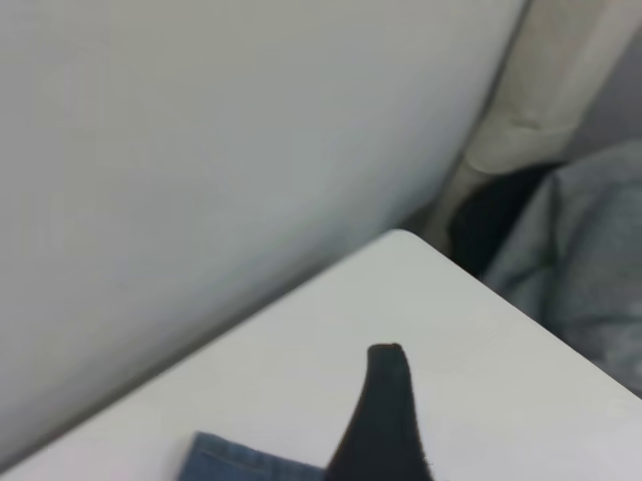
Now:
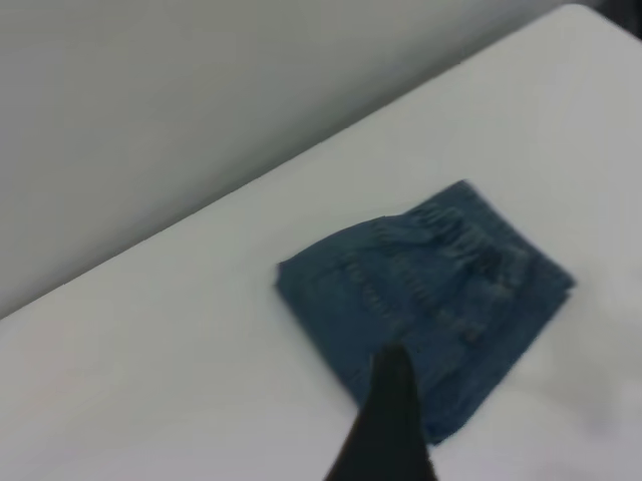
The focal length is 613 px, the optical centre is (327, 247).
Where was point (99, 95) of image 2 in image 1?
out of view
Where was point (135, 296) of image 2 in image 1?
out of view
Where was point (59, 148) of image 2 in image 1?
out of view
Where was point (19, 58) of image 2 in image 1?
out of view
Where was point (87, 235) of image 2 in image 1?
out of view
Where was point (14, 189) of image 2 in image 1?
out of view
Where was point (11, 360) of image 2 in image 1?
out of view
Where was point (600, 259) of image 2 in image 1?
out of view
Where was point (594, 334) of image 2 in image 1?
out of view
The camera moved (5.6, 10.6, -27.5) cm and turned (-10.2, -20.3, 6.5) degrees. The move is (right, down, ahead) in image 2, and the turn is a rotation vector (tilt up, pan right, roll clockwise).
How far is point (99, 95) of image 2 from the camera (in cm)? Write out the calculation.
Match in image 1: out of view, so can't triangulate
Estimated depth ≈ 48.3 cm
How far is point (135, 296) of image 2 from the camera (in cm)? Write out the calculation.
Match in image 1: out of view, so can't triangulate
Estimated depth ≈ 58.2 cm
